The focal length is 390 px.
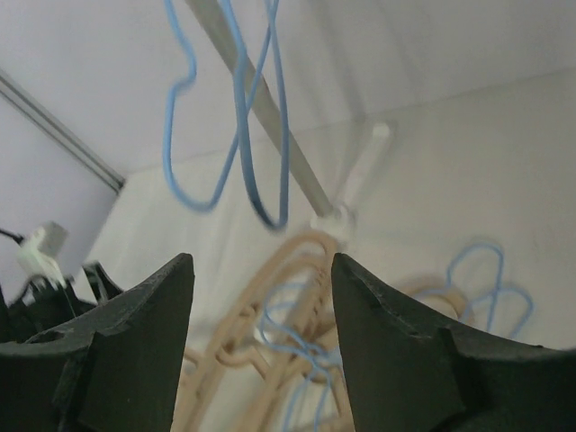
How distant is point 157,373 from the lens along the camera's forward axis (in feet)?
0.318

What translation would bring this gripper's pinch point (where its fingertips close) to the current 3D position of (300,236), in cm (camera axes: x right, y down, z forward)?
(2.6, 1.1, 38.5)

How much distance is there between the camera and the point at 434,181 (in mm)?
532

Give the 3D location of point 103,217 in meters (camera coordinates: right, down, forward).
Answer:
(-0.456, 0.003, 0.935)

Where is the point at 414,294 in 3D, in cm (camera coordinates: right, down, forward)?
(14.4, 9.0, 45.1)

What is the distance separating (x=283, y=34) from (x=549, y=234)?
43.0 centimetres

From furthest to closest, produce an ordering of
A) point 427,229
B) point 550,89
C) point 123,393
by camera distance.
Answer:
point 550,89 → point 427,229 → point 123,393

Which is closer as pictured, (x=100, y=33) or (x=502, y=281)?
(x=502, y=281)

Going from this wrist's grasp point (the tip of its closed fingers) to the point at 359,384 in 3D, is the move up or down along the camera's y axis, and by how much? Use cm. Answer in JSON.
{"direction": "down", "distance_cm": 3.0}

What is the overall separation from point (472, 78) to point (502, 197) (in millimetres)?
207

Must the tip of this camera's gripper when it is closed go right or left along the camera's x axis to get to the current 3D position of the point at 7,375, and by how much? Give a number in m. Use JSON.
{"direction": "left", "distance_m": 0.023}

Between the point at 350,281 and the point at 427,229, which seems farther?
the point at 427,229

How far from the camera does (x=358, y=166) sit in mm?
587

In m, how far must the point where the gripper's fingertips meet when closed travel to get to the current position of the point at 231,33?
0.256

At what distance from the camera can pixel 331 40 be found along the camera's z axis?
567 mm

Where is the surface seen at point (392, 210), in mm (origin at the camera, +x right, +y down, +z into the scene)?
(141, -8, 533)

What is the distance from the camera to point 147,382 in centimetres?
8.8

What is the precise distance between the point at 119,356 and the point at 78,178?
3.103ft

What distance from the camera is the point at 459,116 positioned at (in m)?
0.578

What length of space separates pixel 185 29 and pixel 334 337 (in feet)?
1.634

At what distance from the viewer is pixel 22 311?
0.392m

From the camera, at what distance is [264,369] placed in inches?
17.72

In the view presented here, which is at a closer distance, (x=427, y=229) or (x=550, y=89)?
(x=427, y=229)

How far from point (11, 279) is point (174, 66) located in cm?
53.1

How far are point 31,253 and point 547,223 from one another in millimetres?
570

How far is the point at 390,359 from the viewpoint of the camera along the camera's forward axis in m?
0.083

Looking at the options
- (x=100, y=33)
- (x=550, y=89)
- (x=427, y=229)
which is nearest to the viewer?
(x=427, y=229)
